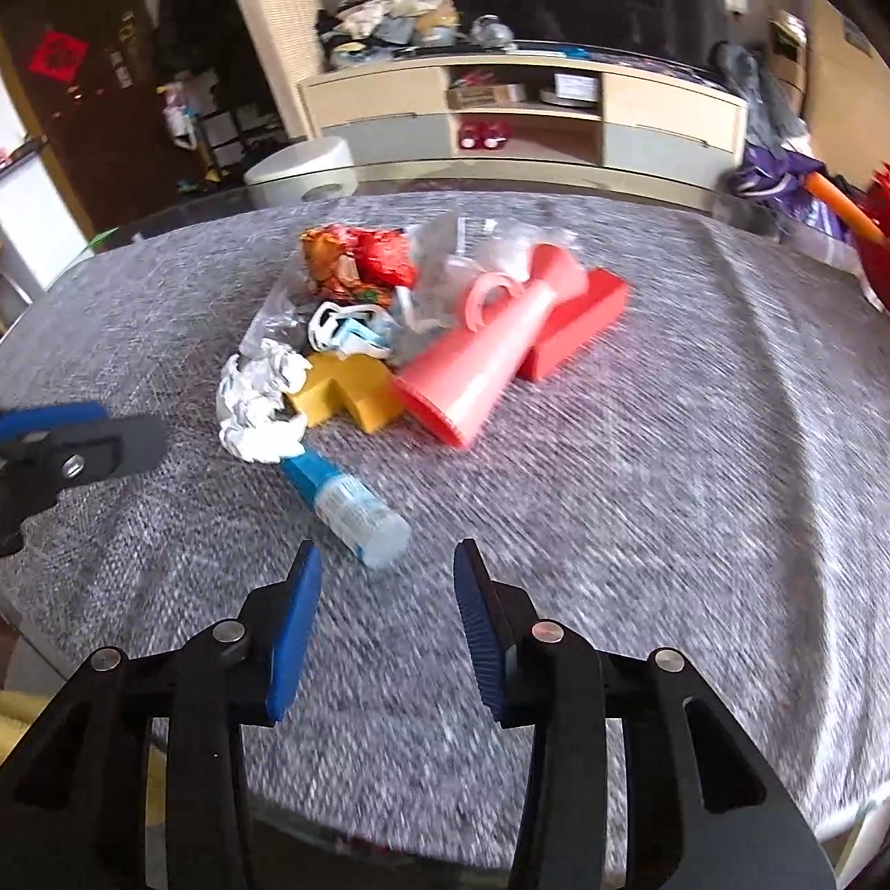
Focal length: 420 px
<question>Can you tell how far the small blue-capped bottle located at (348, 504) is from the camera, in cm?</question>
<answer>I'd say 13.9 centimeters.</answer>
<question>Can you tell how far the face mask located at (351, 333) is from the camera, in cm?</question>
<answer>I'd say 16.4 centimeters.</answer>
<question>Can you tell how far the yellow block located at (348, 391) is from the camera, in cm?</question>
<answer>I'd say 16.6 centimeters.</answer>
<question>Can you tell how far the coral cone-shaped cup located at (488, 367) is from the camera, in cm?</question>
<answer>I'd say 14.3 centimeters.</answer>
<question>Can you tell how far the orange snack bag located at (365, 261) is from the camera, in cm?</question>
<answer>I'd say 18.0 centimeters.</answer>
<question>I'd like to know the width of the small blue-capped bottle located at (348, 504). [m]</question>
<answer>About 0.019 meters across.</answer>
